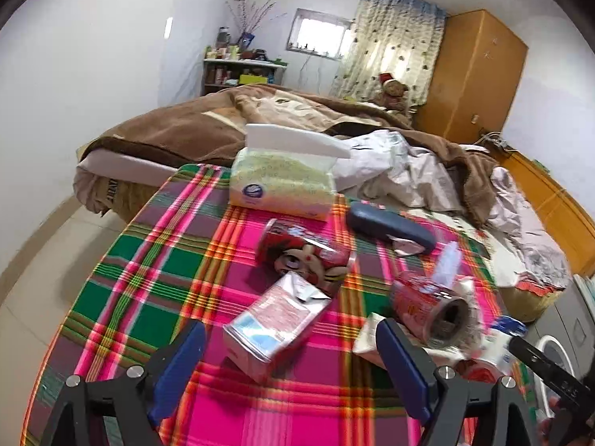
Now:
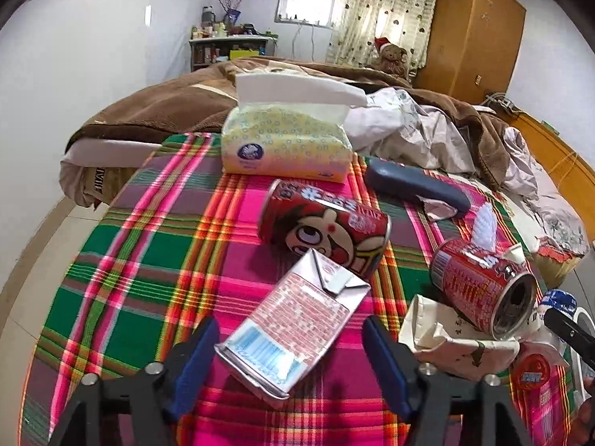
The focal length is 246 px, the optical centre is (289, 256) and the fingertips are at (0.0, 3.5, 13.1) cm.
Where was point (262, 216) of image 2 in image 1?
[258, 245]
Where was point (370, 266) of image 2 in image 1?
[334, 287]
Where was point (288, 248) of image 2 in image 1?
[275, 270]
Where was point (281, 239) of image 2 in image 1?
[271, 263]
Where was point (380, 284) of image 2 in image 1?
[346, 303]
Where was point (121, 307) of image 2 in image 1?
[144, 302]
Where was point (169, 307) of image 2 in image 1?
[183, 305]
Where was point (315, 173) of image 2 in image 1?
[303, 212]
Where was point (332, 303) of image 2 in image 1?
[302, 307]
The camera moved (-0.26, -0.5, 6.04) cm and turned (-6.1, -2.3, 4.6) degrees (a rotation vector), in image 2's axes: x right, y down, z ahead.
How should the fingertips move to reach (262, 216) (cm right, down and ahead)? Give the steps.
Match in image 1: (258, 245)
Lens distortion: small
Corrected for the turn = (258, 245) rotated by (6.1, 2.3, -4.6) degrees = (266, 221)
Shift in y = 221 - 216 = 5 px, too small to triangulate
Depth ≈ 16.1 cm
Right of the camera = (x - centre x) · depth / focal length = (262 - 289) · 16.1 / 246 = -1.8 cm
Down from the camera = (y - centre y) · depth / focal length = (216 - 256) · 16.1 / 246 = -2.6 cm
From the fingertips = (right, down, depth) - fingertips = (-1.8, -2.6, 16.1) - (0.0, 3.5, 13.1) = (-1.8, -6.1, 3.0) cm
Is that point where the fingertips would close? no
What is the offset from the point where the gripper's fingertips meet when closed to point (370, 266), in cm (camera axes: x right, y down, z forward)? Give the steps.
Match in image 1: (334, 287)
Lens distortion: too large to triangulate
Depth ≈ 15.6 cm
Right of the camera ≈ 5.3 cm
Down from the camera ≈ 0.7 cm
From the fingertips = (right, down, depth) - fingertips = (5.3, 0.7, 15.6) - (0.0, 3.5, 13.1) = (5.3, -2.8, 2.5) cm
Is that point where the fingertips would close? no
